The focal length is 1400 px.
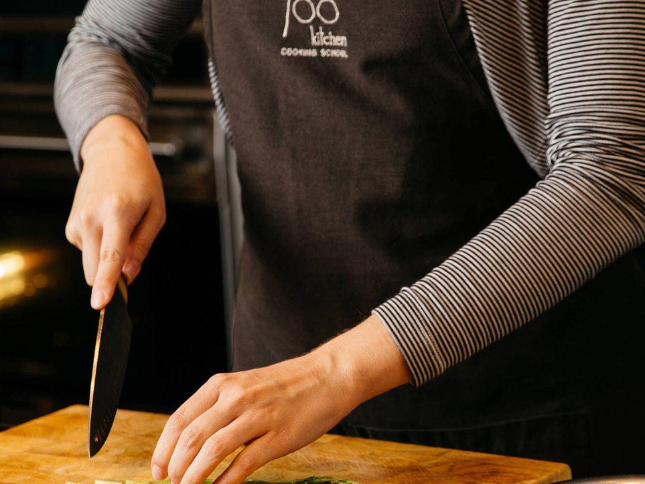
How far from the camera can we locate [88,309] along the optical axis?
2.79 meters

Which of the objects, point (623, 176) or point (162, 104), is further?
point (162, 104)

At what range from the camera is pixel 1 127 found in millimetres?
2887

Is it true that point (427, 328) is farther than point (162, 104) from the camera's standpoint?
No

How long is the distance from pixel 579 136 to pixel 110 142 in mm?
528

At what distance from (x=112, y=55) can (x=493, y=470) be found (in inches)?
27.8

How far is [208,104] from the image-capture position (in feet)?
8.69

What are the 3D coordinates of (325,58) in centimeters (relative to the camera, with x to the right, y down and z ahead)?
(0, -19, 149)

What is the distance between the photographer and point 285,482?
4.24ft

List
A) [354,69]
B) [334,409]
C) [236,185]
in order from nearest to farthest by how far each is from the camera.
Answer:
[334,409], [354,69], [236,185]

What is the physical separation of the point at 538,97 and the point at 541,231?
21cm

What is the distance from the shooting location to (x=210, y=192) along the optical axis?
8.74 ft

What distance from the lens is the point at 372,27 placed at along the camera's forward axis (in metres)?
1.45

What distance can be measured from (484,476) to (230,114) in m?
0.53

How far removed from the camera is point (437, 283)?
4.11 feet

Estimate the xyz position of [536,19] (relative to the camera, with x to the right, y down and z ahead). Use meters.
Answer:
(0.21, -0.22, 1.41)

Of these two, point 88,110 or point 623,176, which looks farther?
point 88,110

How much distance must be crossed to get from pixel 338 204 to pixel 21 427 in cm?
43

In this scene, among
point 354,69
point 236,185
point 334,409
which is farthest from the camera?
point 236,185

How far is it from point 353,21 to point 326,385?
438 mm

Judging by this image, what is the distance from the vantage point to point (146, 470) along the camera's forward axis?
4.48 ft

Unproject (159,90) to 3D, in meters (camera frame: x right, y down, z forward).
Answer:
(-0.32, -0.29, 2.70)

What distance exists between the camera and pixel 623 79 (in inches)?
51.1
